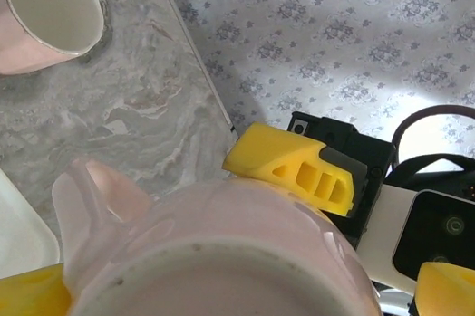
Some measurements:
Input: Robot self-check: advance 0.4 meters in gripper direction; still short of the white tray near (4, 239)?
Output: no
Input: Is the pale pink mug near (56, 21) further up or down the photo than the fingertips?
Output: up
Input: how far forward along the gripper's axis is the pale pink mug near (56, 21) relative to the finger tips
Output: 0.257 meters
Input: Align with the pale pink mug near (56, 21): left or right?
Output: left
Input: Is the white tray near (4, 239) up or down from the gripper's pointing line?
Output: down
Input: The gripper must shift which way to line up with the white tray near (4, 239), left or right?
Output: left
